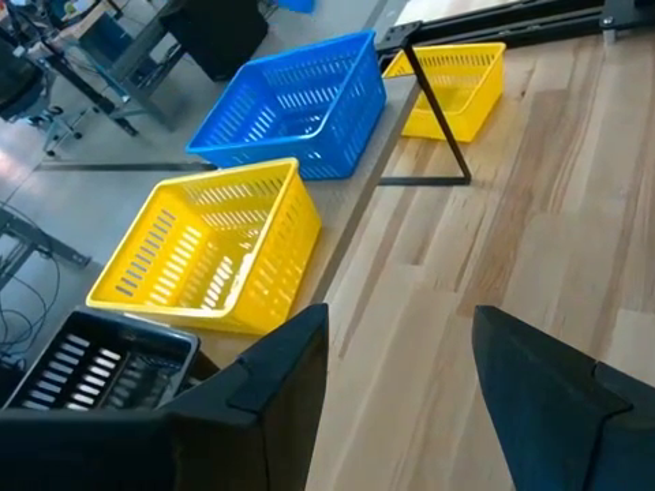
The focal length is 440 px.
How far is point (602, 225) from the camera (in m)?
0.389
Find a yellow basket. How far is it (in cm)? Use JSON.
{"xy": [209, 259], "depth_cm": 39.0}
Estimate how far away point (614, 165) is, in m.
0.417
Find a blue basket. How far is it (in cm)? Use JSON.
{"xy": [298, 109], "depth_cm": 41.7}
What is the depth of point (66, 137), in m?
4.343
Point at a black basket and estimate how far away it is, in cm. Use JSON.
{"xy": [115, 360], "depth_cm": 34.3}
